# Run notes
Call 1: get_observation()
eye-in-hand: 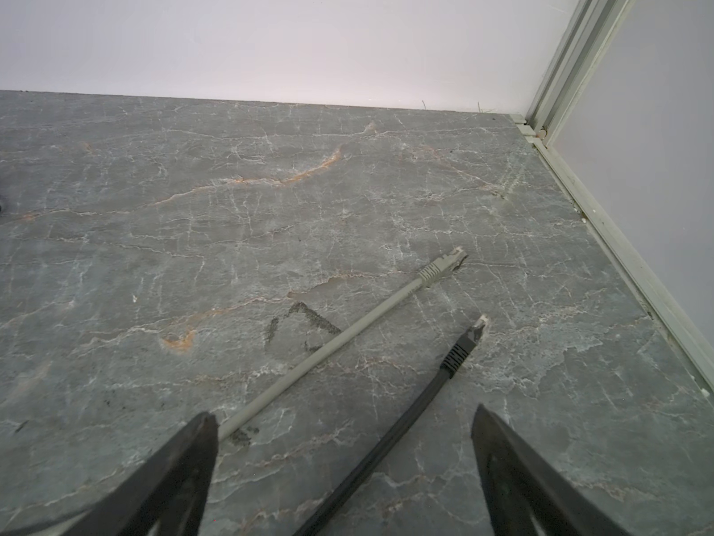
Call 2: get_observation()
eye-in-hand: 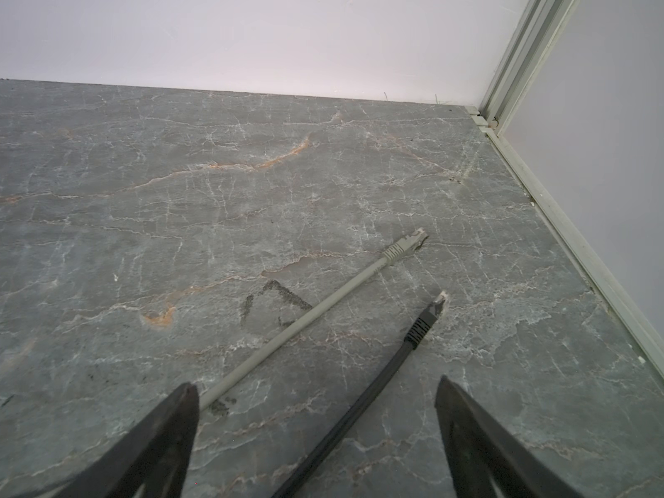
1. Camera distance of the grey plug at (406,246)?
213 millimetres
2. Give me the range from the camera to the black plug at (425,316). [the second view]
179 millimetres
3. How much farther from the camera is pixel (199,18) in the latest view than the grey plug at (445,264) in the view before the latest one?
111 millimetres
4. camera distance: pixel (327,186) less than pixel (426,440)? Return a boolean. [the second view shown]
false
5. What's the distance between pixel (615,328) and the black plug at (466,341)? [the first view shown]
109 millimetres
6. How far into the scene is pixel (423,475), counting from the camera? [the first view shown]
148 millimetres
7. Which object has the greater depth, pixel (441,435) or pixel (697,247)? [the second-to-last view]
pixel (697,247)
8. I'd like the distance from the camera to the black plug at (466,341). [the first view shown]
178 millimetres
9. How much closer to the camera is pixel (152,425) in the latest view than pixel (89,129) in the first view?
229 millimetres
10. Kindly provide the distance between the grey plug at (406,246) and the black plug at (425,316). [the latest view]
54 millimetres
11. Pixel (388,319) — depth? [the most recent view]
190 millimetres
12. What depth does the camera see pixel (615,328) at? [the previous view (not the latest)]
206 millimetres
